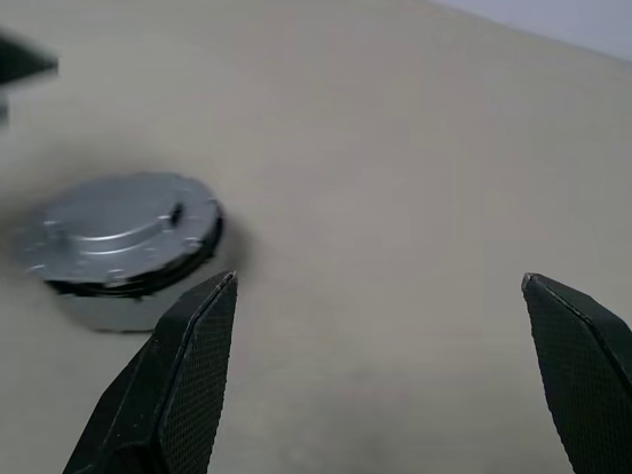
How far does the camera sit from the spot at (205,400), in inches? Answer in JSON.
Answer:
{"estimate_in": 3.1}
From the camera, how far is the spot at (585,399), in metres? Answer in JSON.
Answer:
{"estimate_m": 0.076}
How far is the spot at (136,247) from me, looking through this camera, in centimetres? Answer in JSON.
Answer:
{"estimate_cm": 20.1}
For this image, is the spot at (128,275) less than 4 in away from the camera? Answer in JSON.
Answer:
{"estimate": false}
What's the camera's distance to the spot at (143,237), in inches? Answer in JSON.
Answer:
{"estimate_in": 8.0}
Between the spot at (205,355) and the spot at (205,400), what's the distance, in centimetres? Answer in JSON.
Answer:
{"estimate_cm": 0.7}
